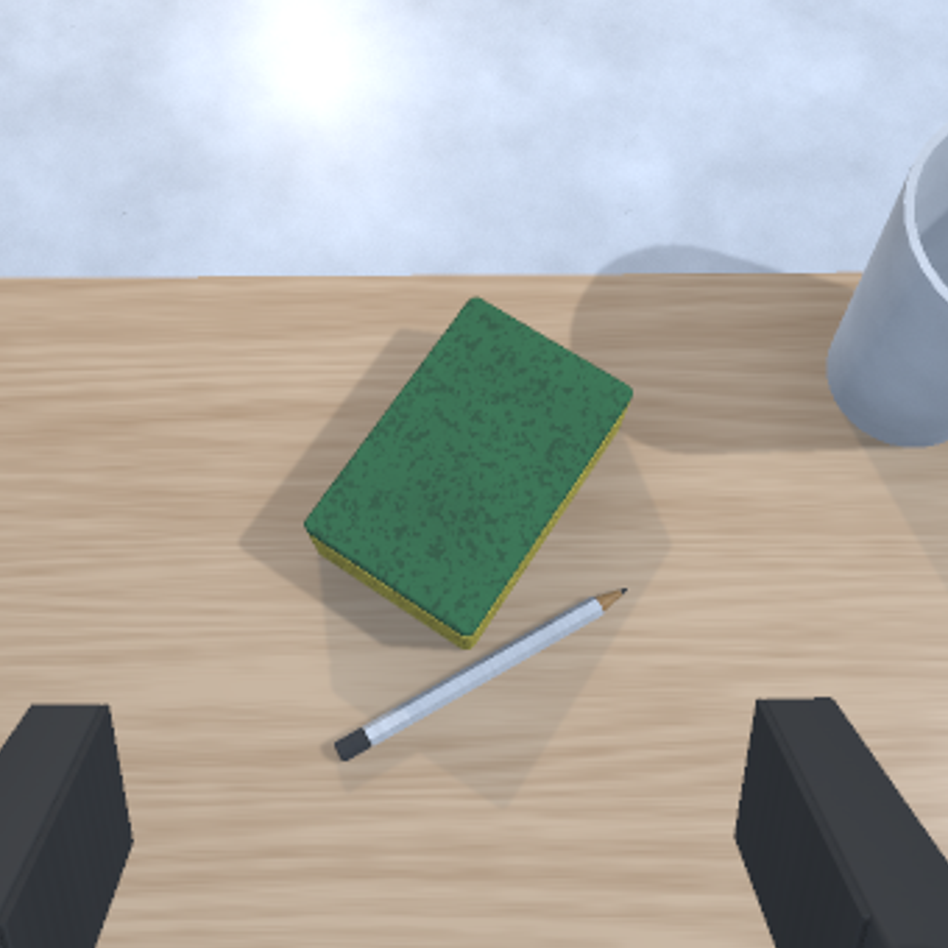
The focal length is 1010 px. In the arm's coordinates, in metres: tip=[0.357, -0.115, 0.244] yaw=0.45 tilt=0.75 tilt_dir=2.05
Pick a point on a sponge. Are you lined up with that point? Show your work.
Sponge: pixel (469, 472)
Spot straight below the gripper: (451, 808)
Offset right in the picture ≈ 0.007 m
Offset up in the picture ≈ 0.114 m
Picture right, in the arm's axes = (cos(yaw), sin(yaw)) = (cos(0.45), sin(0.45)) = (0.900, 0.435)
Picture up, in the arm's axes = (-sin(yaw), cos(yaw)) = (-0.435, 0.900)
Move = offset right · picture right + offset up · picture up = 0.007 · (0.900, 0.435) + 0.114 · (-0.435, 0.900) = (-0.043, 0.106) m
New position = tip + move = (0.357, -0.115) + (-0.043, 0.106) = (0.314, -0.009) m
Distance to move = √((-0.043)² + 0.106²) = 0.114 m
Lined up (within 0.02 m)? 0.114 ≥ 0.02, so no
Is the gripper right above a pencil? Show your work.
Pencil: pixel (475, 676)
Spot straight below the gripper: (451, 808)
Offset right in the picture ≈ 0.009 m
Offset up in the picture ≈ 0.046 m
Picture right, in the arm's axes = (cos(yaw), sin(yaw)) = (cos(0.45), sin(0.45)) = (0.900, 0.435)
Picture up, in the arm's axes = (-sin(yaw), cos(yaw)) = (-0.435, 0.900)
Move = offset right · picture right + offset up · picture up = 0.009 · (0.900, 0.435) + 0.046 · (-0.435, 0.900) = (-0.012, 0.045) m
New position = tip + move = (0.357, -0.115) + (-0.012, 0.045) = (0.345, -0.070) m
Distance to move = √((-0.012)² + 0.045²) = 0.047 m
Lined up (within 0.02 m)? 0.047 ≥ 0.02, so no
